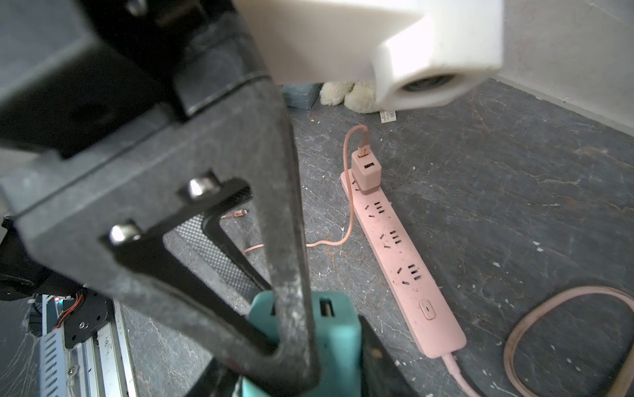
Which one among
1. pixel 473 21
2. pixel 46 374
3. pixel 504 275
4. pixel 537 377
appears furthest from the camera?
pixel 46 374

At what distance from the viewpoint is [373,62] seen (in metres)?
0.066

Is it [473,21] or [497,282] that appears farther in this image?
[497,282]

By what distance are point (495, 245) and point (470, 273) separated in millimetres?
48

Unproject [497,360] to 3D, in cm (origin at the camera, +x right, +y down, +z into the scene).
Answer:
(19.9, 15.5, 23.0)

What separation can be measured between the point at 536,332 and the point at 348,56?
332mm

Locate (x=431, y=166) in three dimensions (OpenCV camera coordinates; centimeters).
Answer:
(19.4, -4.7, 34.1)

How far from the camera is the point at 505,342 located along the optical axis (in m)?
0.234

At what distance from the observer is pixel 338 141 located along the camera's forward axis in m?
0.399

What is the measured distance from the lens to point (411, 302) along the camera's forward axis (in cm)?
24.4

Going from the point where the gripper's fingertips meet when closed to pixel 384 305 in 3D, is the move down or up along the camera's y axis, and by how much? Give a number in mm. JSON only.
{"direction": "down", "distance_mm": 71}

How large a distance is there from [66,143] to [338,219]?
30.8 centimetres

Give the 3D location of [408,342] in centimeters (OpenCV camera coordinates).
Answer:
(11.6, 15.1, 25.1)

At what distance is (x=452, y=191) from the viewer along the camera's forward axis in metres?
0.317

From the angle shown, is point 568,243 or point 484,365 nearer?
point 484,365

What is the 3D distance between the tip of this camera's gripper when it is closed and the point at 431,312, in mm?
201

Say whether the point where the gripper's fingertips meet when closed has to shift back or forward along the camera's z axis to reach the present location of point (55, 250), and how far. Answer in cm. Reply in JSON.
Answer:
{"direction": "back", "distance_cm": 4.7}

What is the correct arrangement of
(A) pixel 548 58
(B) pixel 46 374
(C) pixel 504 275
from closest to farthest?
1. (C) pixel 504 275
2. (B) pixel 46 374
3. (A) pixel 548 58

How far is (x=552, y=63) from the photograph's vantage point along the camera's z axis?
1.114ft

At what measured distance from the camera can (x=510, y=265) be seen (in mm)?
264

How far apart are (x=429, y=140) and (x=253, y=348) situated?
390 mm

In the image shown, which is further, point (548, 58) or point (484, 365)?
point (548, 58)

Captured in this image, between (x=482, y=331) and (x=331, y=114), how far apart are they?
1.223 feet

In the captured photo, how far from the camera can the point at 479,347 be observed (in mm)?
237

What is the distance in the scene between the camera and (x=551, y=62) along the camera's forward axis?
340 mm

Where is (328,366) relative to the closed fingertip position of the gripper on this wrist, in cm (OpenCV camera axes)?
(0.6, -0.2, -2.6)

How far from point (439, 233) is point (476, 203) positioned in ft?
0.214
